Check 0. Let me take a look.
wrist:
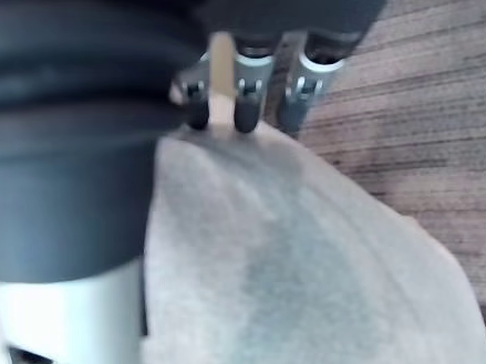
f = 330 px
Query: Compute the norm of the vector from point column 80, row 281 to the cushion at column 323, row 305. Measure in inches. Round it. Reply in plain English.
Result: My estimate is 4 inches.
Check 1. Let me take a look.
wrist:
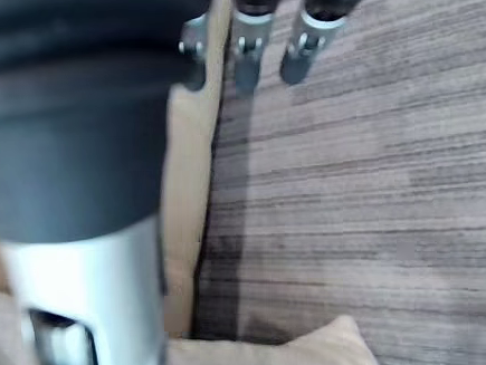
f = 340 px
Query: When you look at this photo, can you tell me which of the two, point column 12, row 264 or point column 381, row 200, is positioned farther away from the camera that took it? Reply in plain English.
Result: I think point column 381, row 200.
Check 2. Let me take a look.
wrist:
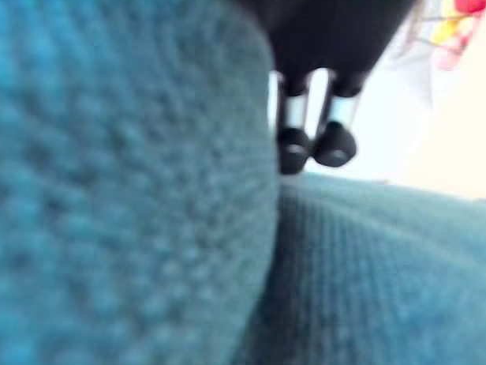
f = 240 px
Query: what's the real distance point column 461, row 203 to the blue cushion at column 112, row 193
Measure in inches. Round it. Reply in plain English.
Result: I'd say 5 inches.
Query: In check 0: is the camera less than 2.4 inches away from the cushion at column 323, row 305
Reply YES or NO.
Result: NO
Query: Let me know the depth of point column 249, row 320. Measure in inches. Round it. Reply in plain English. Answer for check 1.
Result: It's 19 inches away.
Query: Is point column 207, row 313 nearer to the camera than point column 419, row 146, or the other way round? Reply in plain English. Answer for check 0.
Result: The nearer one is point column 207, row 313.
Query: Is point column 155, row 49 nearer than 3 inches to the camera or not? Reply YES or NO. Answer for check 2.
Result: YES
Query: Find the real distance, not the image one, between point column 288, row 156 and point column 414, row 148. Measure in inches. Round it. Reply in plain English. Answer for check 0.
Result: About 13 inches, straight-line.
